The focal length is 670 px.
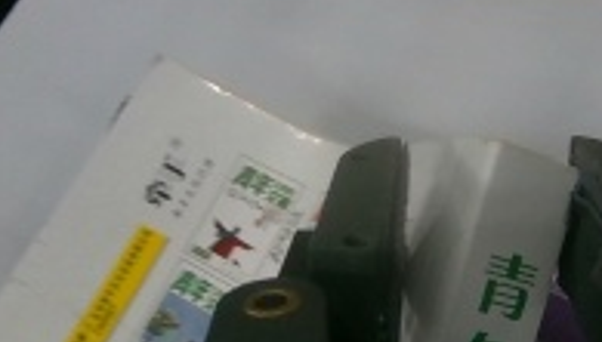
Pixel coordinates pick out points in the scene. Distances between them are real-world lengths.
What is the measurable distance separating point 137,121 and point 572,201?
0.135 metres

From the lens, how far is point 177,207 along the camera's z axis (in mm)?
187

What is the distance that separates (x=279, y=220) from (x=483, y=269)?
0.096 meters

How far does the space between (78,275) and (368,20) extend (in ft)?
0.499

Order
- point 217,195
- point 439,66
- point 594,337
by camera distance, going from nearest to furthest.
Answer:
1. point 594,337
2. point 217,195
3. point 439,66

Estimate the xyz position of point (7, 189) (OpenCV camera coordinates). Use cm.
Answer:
(-15.0, 0.9, 38.3)

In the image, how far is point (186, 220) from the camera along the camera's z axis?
18.6cm

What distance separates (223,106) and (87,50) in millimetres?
236

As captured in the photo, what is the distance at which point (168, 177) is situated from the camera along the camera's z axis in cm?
19.0

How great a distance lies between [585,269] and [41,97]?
37.4 cm

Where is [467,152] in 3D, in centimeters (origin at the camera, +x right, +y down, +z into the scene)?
(2.4, -0.3, 9.3)

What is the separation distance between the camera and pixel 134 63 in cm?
36.8

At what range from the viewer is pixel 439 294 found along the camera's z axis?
0.089 metres

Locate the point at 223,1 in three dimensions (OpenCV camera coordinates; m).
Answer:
(-0.037, -0.085, 0.345)

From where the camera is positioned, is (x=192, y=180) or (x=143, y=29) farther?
(x=143, y=29)

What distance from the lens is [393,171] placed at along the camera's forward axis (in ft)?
0.306

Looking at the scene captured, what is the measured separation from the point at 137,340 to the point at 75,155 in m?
0.199

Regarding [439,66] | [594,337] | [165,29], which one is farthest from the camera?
[165,29]

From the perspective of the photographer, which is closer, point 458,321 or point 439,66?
point 458,321

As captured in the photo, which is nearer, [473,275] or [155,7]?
[473,275]

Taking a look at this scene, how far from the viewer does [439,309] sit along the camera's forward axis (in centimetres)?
8.8

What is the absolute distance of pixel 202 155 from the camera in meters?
0.189

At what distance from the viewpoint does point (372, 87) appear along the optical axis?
260 millimetres
